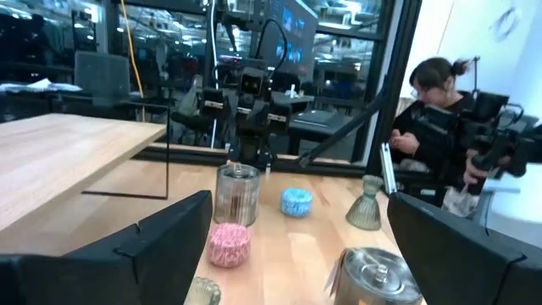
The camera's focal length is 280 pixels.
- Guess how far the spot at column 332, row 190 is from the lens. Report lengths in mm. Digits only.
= 683
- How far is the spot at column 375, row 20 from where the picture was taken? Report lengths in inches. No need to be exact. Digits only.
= 145
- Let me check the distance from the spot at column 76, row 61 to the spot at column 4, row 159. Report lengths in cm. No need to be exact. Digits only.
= 312
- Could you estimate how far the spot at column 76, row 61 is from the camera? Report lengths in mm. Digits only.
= 2700
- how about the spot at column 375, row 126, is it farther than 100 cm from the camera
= No
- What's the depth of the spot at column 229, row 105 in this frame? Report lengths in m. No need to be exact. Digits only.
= 0.56
